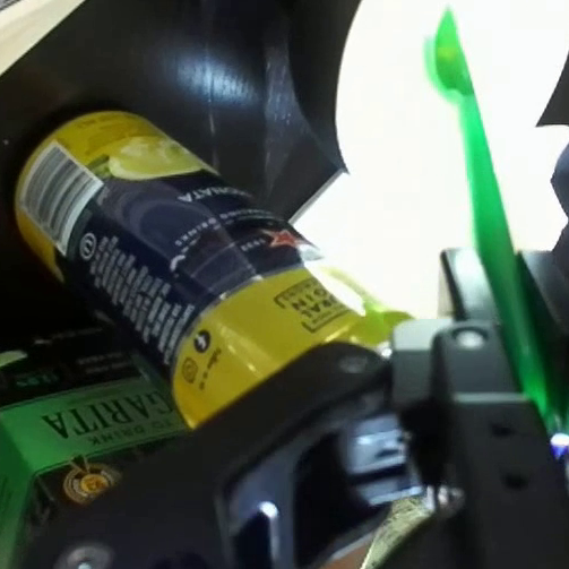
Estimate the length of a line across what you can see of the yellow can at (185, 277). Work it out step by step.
True size ~ 4.7 cm
Edge pixels: (138, 339), (249, 196)
Apparent size = sqrt((249 - 138)**2 + (339 - 196)**2) = 181 px
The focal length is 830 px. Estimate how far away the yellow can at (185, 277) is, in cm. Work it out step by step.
Distance from the camera = focal length * true size / apparent size = 830 * 4.7 / 181 = 21.6 cm
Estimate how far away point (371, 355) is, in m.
0.121
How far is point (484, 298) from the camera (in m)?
0.144
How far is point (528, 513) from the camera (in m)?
0.083
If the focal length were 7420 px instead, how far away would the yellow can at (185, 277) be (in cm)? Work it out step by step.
Distance from the camera = focal length * true size / apparent size = 7420 * 4.7 / 181 = 192.7 cm
